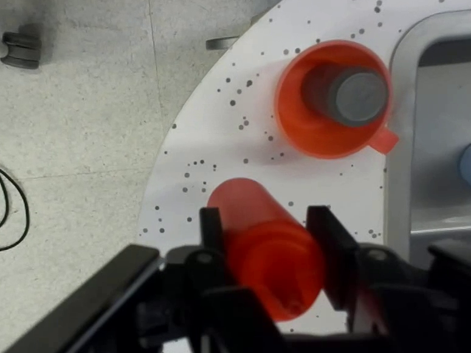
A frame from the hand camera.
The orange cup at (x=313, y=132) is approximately 53 millimeters in width.
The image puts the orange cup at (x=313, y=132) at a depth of 223 millimeters.
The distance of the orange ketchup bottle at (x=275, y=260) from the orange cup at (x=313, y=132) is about 106 millimeters.
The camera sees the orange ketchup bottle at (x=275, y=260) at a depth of 136 millimeters.
